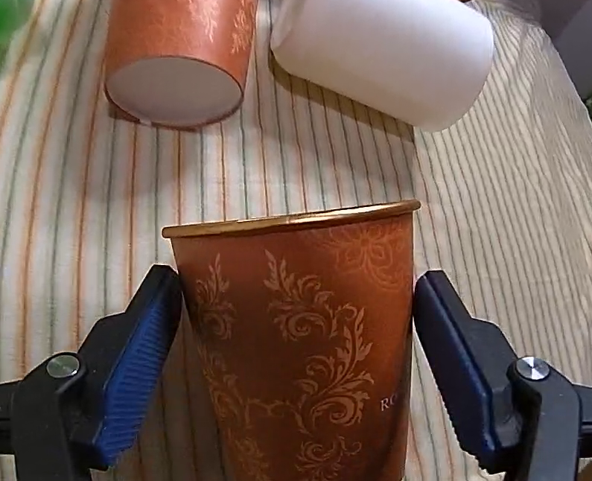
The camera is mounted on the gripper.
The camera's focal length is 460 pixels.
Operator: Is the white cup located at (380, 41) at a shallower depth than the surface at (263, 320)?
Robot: No
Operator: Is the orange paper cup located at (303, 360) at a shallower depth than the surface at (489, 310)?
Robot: Yes
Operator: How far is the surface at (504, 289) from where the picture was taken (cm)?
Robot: 24
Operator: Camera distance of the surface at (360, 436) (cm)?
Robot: 11
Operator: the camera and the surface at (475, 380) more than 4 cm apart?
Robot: Yes
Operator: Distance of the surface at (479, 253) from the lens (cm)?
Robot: 24
